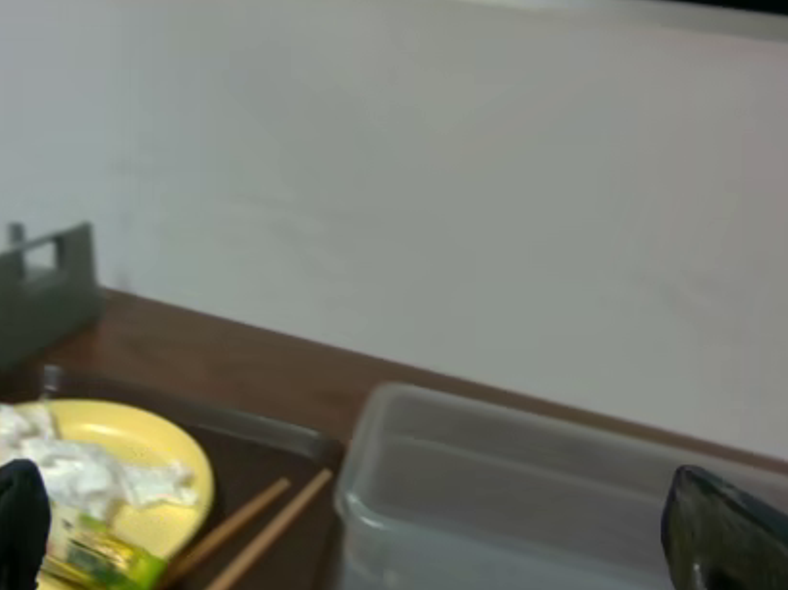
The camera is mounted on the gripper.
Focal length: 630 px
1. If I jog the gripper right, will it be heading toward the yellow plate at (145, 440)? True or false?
False.
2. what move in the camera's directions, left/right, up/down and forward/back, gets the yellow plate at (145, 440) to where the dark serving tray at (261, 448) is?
Right 7.6 cm, then down 1.4 cm, then forward 3.5 cm.
